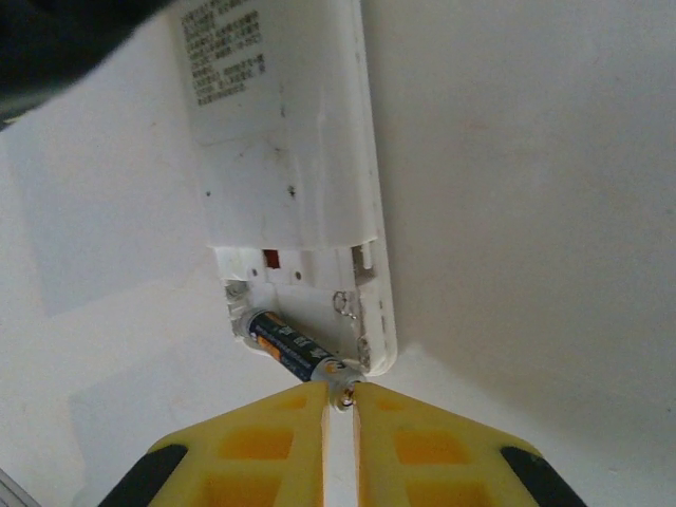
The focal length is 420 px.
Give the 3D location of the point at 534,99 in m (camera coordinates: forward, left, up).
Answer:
(0.077, -0.037, 0.029)

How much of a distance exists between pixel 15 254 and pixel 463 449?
10.43 inches

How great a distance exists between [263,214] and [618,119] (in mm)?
72

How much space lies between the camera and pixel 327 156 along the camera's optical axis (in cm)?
8.5

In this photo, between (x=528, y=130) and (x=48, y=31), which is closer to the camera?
(x=48, y=31)

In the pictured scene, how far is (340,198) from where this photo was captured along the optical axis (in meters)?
0.086

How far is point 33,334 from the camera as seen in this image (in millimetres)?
248

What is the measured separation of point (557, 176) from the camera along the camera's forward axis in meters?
0.078

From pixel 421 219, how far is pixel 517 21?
4.2 cm

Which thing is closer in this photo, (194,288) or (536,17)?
(536,17)

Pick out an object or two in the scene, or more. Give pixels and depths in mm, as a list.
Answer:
- remote control [286,158]: 90 mm

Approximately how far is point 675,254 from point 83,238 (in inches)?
8.11

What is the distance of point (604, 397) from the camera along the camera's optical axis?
0.082 m

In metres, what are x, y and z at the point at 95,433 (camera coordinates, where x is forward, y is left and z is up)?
(0.233, 0.136, -0.102)

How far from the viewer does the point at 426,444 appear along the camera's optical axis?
71mm

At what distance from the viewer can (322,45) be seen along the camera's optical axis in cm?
8.5

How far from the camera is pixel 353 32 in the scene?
87 mm

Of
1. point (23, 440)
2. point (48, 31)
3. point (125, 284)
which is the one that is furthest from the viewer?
point (23, 440)
